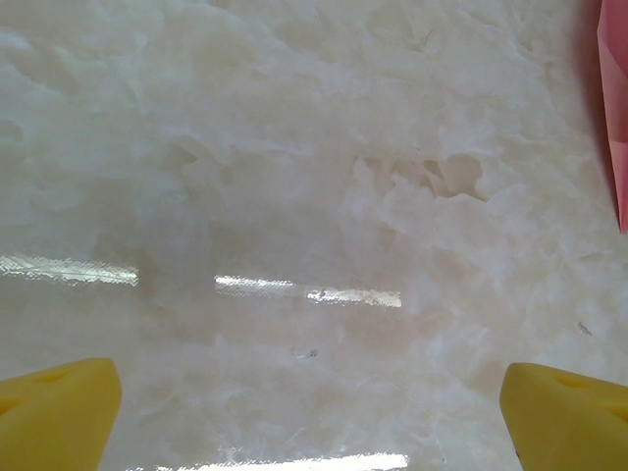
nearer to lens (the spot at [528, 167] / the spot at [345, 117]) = the spot at [345, 117]
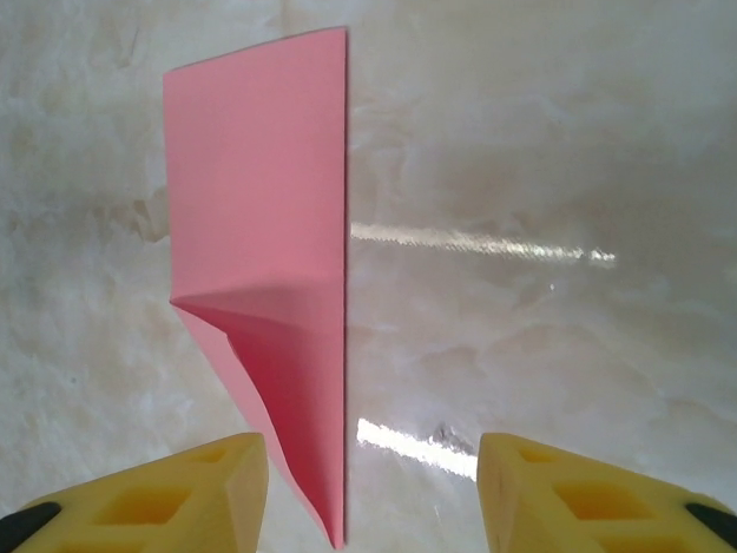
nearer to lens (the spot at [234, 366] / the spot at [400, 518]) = the spot at [400, 518]
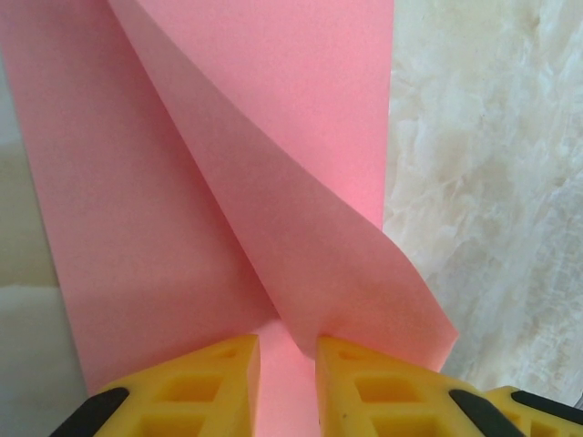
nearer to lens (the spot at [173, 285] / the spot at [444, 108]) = the spot at [173, 285]
